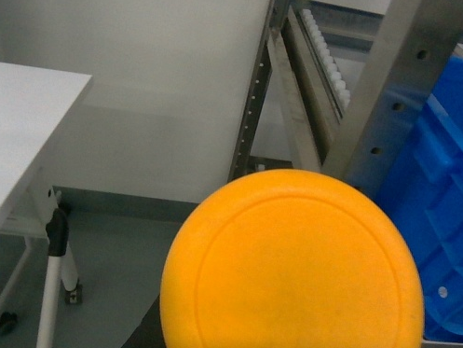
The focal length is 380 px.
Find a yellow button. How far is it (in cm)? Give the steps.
Position in the image: (292, 282)
Endpoints: (161, 280), (419, 280)
Apparent size = 419 - 161 = 258 px
Real size ~ 4.6 cm
Depth = focal length * real size / apparent size = 380 * 4.6 / 258 = 6.8 cm
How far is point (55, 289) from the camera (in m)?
0.85
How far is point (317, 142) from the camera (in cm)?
63.0
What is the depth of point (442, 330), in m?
0.36
